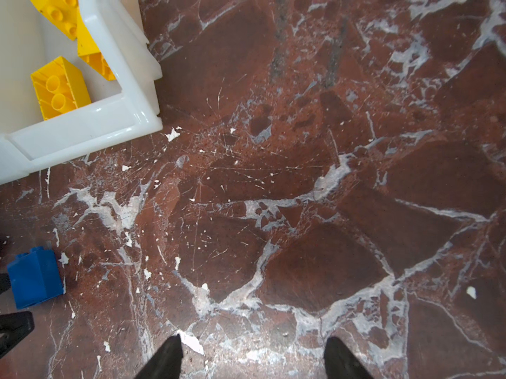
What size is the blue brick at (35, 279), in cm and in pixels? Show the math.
True size ≈ 4.0 cm
Endpoints: (28, 253), (41, 301)
Apparent size = √((41 − 28)² + (301 − 253)²) = 50 px
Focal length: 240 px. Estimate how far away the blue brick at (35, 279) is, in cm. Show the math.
Depth = focal length × true size ÷ apparent size = 240 × 4.0 ÷ 50 = 19.2 cm
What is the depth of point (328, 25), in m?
0.183
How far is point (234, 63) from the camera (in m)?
0.194
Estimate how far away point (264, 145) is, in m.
0.187
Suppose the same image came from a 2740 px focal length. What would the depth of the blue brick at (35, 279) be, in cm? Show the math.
Depth = focal length × true size ÷ apparent size = 2740 × 4.0 ÷ 50 = 219.2 cm
